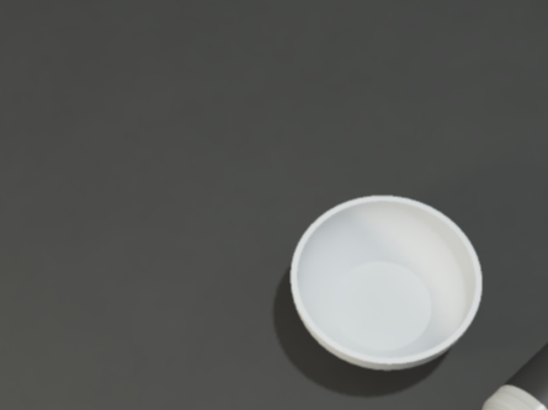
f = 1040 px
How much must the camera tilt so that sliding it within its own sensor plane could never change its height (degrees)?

32

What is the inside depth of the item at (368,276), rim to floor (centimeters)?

3.3

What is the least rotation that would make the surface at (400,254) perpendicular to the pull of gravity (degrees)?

41

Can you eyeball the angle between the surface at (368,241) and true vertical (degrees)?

43

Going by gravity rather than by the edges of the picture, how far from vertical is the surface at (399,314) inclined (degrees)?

90

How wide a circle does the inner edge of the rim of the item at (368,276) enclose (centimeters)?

9.2

